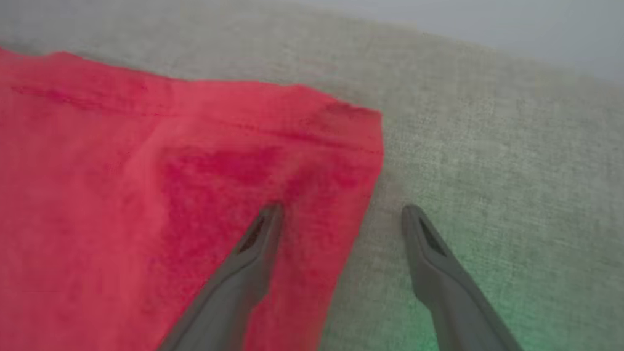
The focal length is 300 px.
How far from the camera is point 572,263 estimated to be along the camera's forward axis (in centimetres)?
10.5

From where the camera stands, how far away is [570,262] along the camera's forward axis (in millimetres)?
105

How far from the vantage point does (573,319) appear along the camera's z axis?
10.3 cm

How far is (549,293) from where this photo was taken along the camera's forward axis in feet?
0.347

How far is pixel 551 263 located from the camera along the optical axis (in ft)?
0.347

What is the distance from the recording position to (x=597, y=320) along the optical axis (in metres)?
0.102
